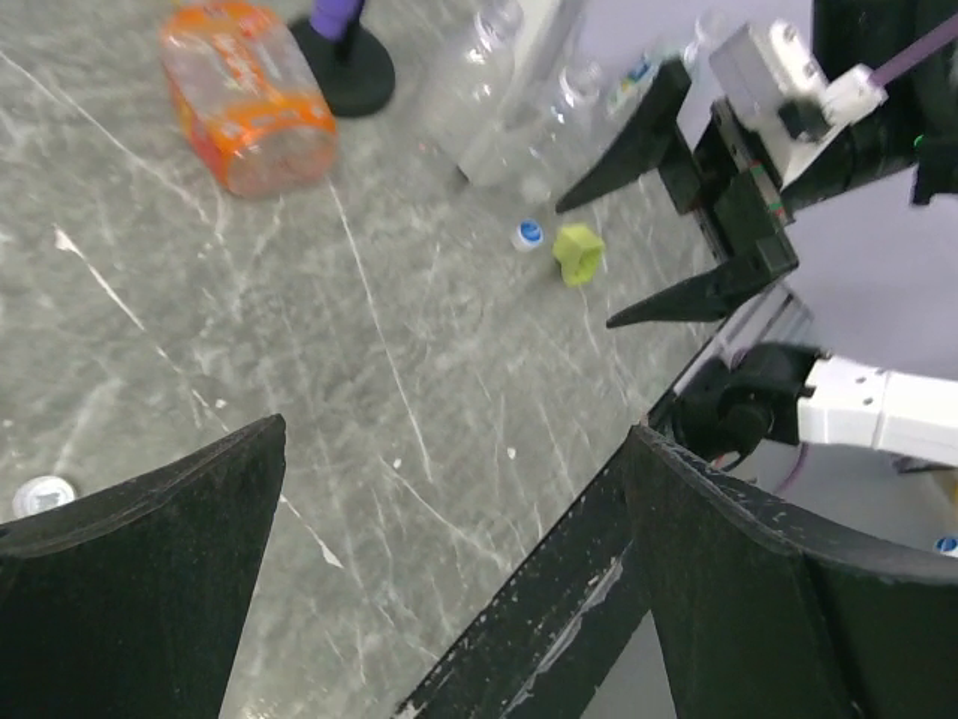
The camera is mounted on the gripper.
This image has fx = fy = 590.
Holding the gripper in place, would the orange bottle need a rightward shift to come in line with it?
yes

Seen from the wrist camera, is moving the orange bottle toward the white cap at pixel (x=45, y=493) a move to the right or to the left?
left

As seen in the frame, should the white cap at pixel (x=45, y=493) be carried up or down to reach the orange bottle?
up

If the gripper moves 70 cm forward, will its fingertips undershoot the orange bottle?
no

